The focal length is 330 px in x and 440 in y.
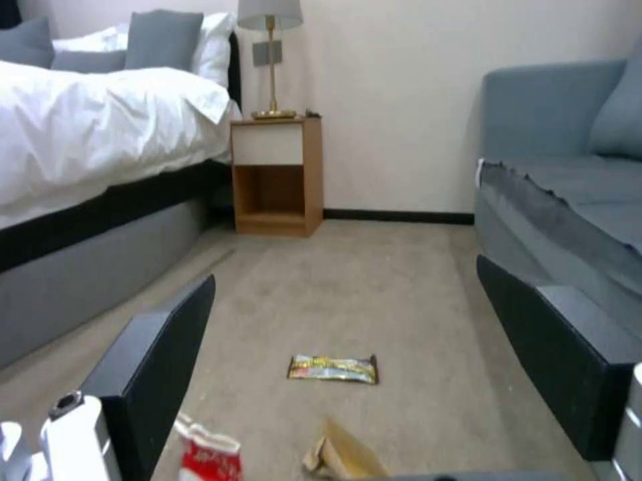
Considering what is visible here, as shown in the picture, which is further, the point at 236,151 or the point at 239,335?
the point at 236,151

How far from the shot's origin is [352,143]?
71.94 inches

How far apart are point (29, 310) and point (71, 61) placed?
132.6 centimetres

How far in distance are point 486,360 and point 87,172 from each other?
110.4 cm

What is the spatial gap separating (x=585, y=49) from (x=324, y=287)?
56.87 inches

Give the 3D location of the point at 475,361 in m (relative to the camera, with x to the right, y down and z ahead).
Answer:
(0.367, 0.224, 0.785)

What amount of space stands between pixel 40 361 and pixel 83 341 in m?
0.10

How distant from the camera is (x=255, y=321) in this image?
97.9 cm

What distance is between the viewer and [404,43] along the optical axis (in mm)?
1667

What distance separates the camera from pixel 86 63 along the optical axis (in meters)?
1.68

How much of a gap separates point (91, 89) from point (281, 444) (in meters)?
0.92

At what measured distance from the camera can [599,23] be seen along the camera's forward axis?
1452 mm

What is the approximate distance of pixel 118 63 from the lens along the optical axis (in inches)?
65.52

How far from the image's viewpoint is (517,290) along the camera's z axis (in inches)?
4.14

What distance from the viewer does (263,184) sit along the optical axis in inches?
77.08

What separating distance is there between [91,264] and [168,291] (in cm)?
25.0

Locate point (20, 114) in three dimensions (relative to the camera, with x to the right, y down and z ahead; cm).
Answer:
(-68.9, -21.1, 75.2)

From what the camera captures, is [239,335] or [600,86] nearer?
[239,335]

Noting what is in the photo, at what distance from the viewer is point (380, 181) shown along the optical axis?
1.82 m

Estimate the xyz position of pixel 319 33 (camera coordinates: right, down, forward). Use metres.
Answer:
(-0.006, -0.815, 1.761)

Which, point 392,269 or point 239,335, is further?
point 392,269

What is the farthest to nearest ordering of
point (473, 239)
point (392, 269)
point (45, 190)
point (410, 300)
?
point (473, 239) → point (392, 269) → point (410, 300) → point (45, 190)

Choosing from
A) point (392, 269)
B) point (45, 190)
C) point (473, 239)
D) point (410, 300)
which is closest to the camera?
point (45, 190)
